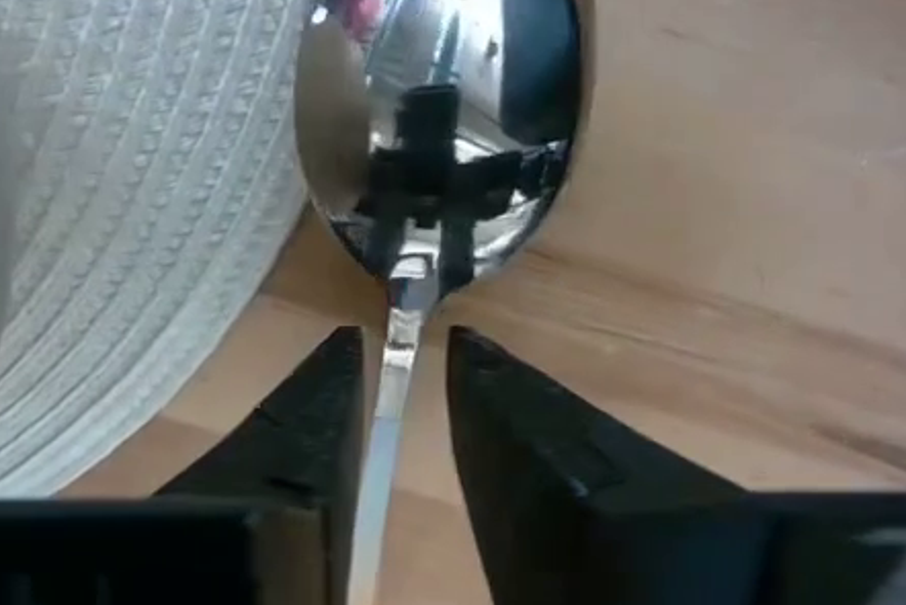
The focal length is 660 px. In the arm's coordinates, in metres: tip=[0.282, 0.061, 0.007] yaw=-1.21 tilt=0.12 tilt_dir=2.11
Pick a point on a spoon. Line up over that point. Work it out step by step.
Spoon: at (443, 109)
Where the gripper would land: (435, 356)
Gap right in the image ≈ 0.000 m
Gap up in the image ≈ 0.042 m
Image right, in the arm's axes = (cos(yaw), sin(yaw)) = (cos(-1.21), sin(-1.21)) = (0.353, -0.936)
Image up, in the arm's axes = (-sin(yaw), cos(yaw)) = (0.936, 0.353)
Move = gap right * image right + gap up * image up = 0.000 * (0.353, -0.936) + 0.042 * (0.936, 0.353) = (0.039, 0.015) m
New position = tip + move = (0.282, 0.061) + (0.039, 0.015) = (0.321, 0.076) m
Distance to move = sqrt(0.039^2 + 0.015^2) = 0.042 m
Lined up before the move (within 0.02 m)? 0.042 >= 0.02, so no
